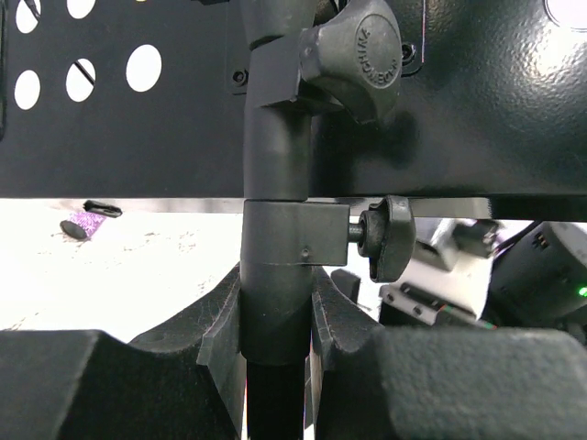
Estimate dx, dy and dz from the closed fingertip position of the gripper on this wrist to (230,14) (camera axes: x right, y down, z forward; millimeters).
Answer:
(-21, -108, 1)

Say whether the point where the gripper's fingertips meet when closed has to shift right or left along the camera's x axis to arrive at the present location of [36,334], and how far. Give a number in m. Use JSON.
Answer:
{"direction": "left", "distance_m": 0.018}

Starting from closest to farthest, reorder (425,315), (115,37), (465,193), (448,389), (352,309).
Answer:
(448,389), (352,309), (465,193), (115,37), (425,315)

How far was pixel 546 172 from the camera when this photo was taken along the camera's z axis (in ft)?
0.34

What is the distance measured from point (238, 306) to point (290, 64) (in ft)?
0.23

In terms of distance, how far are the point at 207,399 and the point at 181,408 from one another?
13 mm

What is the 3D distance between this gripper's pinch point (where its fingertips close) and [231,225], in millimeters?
445

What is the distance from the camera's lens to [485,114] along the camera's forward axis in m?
0.11

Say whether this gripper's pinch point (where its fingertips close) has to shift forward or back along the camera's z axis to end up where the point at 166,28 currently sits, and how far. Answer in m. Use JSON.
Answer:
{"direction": "forward", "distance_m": 0.021}

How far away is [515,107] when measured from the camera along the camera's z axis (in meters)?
0.11

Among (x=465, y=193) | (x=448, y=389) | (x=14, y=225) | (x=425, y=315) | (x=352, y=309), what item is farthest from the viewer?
(x=14, y=225)

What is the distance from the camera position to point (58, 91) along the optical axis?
215mm

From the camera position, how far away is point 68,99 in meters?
0.21

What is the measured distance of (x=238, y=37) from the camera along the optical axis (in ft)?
0.48

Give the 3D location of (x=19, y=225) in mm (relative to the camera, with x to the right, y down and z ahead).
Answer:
(-342, 2, 439)

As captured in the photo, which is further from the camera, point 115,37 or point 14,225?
point 14,225

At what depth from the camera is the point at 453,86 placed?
0.374 feet

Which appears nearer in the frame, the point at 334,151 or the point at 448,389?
the point at 448,389

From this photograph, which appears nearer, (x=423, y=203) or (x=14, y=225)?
(x=423, y=203)

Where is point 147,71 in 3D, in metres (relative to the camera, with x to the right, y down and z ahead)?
(-0.074, -0.076, 0.176)

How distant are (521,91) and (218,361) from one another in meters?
0.11

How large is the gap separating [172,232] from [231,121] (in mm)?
411

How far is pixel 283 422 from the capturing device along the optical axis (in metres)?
0.12

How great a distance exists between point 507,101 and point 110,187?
18.4 cm

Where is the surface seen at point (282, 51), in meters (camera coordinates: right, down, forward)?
(-0.004, -0.047, 0.098)

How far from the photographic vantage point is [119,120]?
18.6 centimetres

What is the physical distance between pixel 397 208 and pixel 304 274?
0.03 meters
